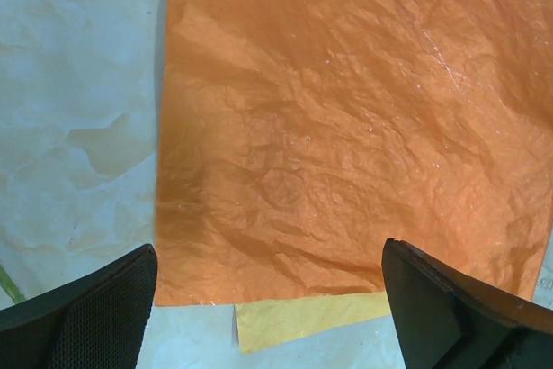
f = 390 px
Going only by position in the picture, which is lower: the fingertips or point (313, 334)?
Point (313, 334)
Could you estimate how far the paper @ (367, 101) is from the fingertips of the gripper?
Approximately 13.6 cm
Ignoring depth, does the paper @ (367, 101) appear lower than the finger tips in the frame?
No
